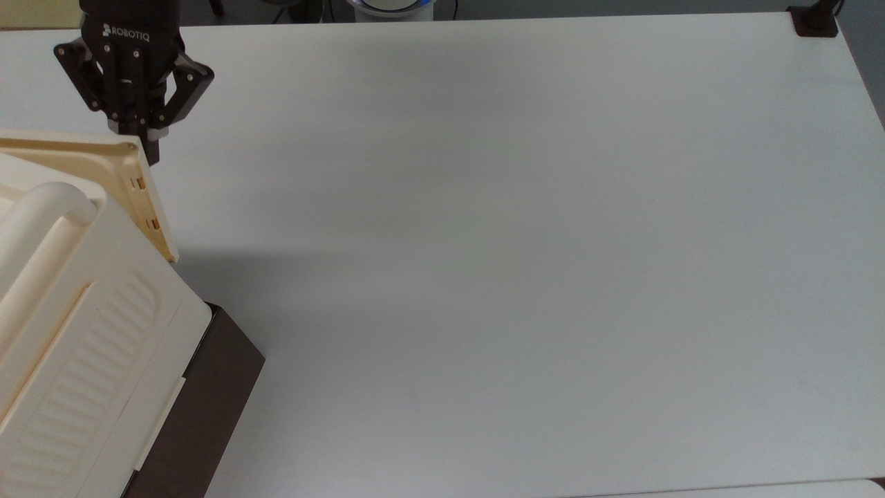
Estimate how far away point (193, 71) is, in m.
0.504
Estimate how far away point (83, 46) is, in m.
0.517
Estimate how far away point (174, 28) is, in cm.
50.3
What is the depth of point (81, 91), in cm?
52.7
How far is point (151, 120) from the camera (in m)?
0.530
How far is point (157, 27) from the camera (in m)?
0.496
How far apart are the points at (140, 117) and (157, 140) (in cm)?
2.6
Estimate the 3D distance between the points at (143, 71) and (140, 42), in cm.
2.3
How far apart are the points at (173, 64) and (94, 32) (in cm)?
6.3
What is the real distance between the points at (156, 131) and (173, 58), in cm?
7.1
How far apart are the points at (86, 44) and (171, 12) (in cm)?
8.2
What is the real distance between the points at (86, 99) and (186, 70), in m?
0.096
